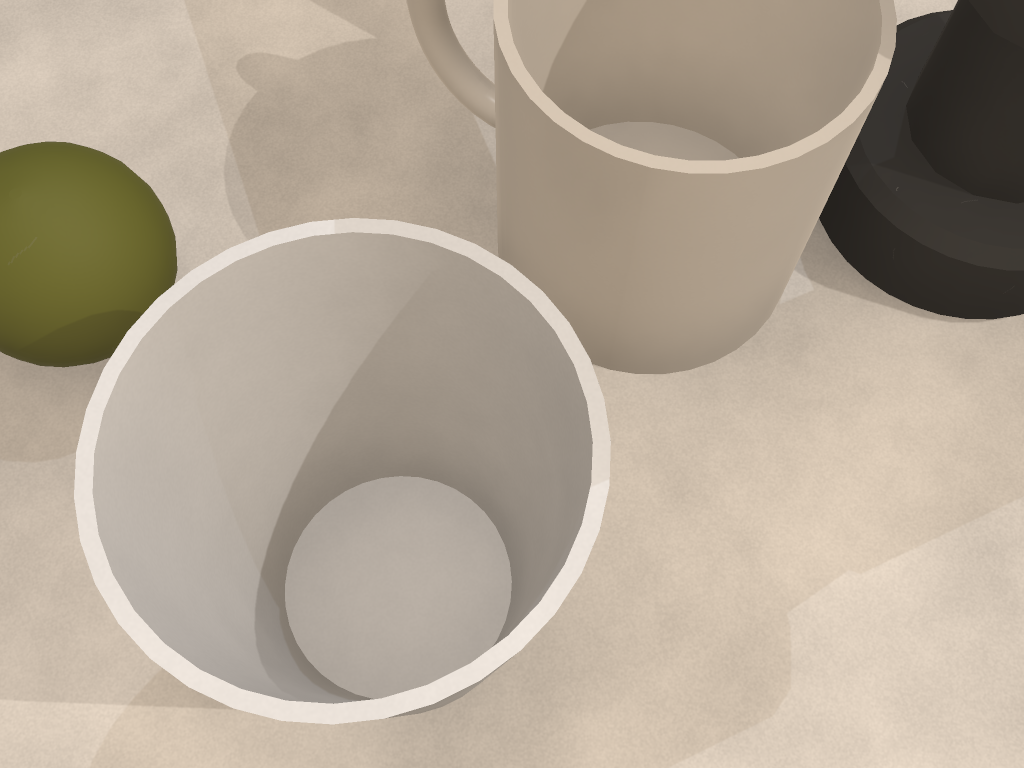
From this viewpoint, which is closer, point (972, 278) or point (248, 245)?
point (248, 245)

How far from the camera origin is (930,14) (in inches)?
12.15

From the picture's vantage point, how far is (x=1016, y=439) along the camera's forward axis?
0.961 feet

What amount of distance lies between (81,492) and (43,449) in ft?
0.40

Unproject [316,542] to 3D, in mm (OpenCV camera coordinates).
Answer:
(-49, 40, 277)

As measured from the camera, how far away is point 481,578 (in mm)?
274

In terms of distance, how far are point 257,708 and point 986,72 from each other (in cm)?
20.7

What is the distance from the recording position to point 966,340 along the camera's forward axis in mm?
305

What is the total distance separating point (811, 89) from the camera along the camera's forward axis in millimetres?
274

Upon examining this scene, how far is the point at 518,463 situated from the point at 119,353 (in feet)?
0.29

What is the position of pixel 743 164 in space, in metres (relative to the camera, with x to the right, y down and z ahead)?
(0.045, -0.042, 0.214)

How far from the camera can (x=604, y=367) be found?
301 millimetres

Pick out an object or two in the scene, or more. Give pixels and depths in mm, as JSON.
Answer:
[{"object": "ball", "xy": [76, 253], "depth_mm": 257}]

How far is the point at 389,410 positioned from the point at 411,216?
8.5 cm

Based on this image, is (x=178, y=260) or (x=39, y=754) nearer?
(x=39, y=754)

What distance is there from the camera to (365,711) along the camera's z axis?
6.56 inches

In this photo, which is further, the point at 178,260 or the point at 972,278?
the point at 178,260

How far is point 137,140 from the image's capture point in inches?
13.00
